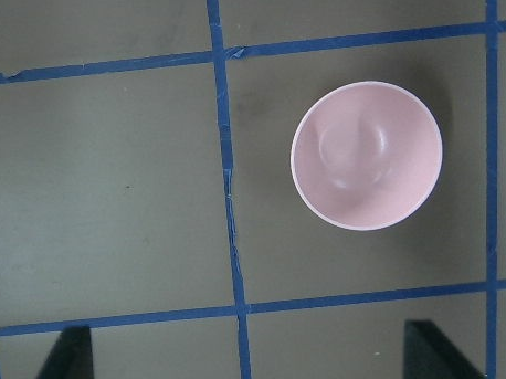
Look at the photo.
shift to point the gripper at the bowl located at x=367, y=143 = 13 cm to the right, 3 cm up
TCP to the bowl located at x=367, y=143 along tool axis = 29 cm
